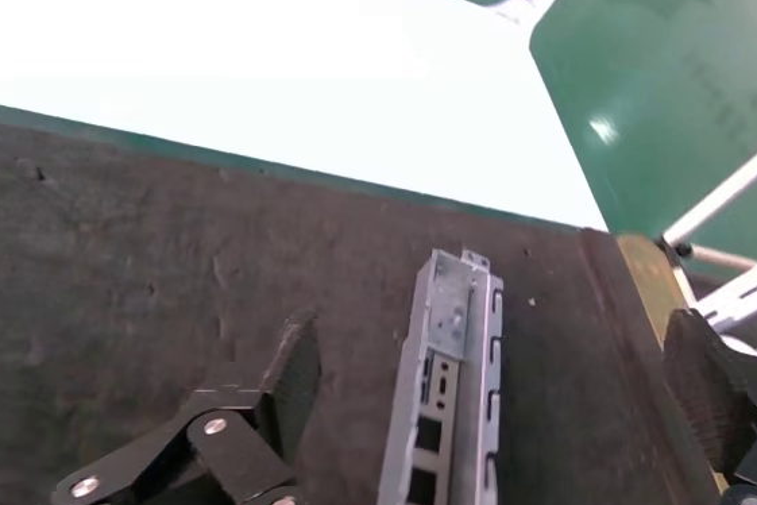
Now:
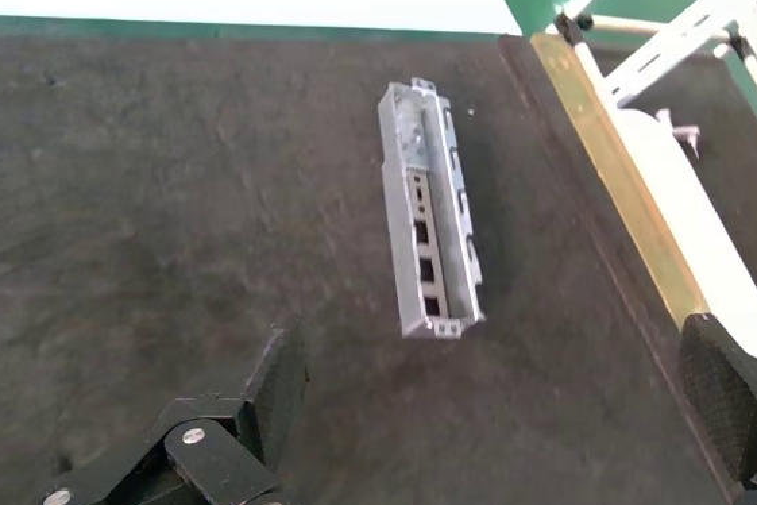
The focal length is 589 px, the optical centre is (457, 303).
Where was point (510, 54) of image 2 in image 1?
[591, 249]
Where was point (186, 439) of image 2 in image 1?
on the gripper
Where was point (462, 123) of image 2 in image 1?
[517, 312]
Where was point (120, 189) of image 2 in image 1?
[55, 305]
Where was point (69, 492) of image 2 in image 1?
on the gripper
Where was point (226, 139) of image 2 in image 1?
[217, 275]
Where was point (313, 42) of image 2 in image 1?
[364, 197]
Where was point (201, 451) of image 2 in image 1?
on the gripper
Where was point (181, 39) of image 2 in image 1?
[213, 166]
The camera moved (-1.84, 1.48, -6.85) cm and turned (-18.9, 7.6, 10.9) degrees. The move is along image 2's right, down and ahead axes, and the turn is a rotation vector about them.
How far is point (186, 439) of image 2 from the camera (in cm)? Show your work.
In image 1: it moves with the camera, so can't triangulate
Depth by eye ≈ 10.4 cm
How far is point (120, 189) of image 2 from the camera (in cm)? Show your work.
In image 1: (55, 305)
Lens distortion: small
Corrected for the turn = (55, 305) rotated by (18.9, -7.6, -10.9) degrees = (-100, 192)
Disparity in x = -100 − 120 = -220 px
Pixels from centre = -100 − 457 = -557 px
Depth = (focal length × move right − pixels from centre × move ahead) ÷ disparity = (589 × (-1.84) − (-557) × (-6.85)) ÷ (-220) = (-1083.76 − 3815.45) ÷ (-220) = -4899.21 ÷ (-220) = 22.3 cm
